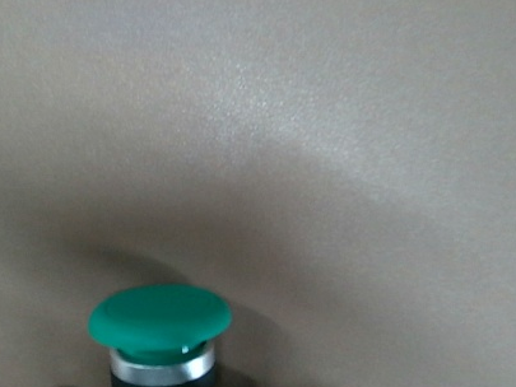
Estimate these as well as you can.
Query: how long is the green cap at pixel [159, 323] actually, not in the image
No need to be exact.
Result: 36 mm
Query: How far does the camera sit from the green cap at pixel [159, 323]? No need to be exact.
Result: 123 mm
